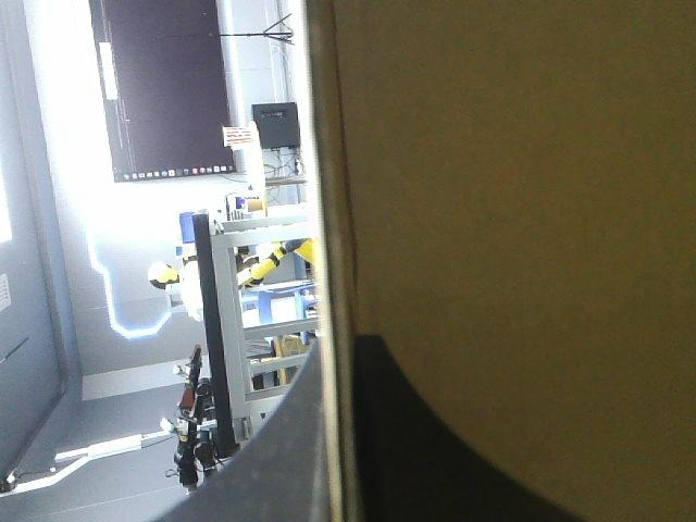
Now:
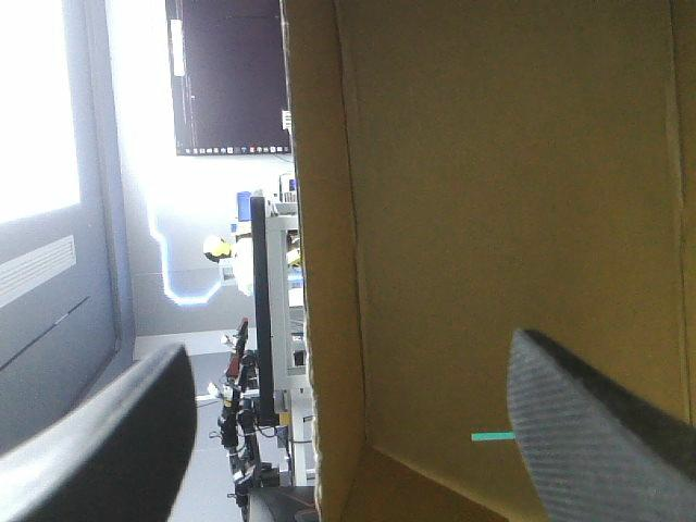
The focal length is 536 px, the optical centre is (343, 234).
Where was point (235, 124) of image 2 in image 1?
[175, 146]
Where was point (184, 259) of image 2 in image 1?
[129, 289]
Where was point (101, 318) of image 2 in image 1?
[43, 359]
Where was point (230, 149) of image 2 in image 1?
[171, 172]
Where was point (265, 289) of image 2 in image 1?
[216, 312]
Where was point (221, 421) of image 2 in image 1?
[177, 457]
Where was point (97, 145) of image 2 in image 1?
[27, 176]
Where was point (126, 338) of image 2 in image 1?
[73, 379]
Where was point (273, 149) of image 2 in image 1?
[217, 169]
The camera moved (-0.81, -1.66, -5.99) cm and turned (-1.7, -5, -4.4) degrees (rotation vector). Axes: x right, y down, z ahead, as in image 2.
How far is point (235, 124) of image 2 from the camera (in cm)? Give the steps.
Match in image 1: (175, 146)
Lens distortion: small
Corrected for the turn = (175, 146) rotated by (1.7, 5, 4.4) degrees = (232, 121)
Shift in x = 232 - 235 = -3 px, too small to triangulate
Depth by eye: about 525.2 cm
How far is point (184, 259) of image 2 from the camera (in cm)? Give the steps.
Match in image 1: (129, 289)
Lens distortion: small
Corrected for the turn = (129, 289) rotated by (1.7, 5, 4.4) degrees = (179, 257)
Shift in x = 179 - 184 = -5 px, too small to triangulate
Depth by eye: about 550.6 cm
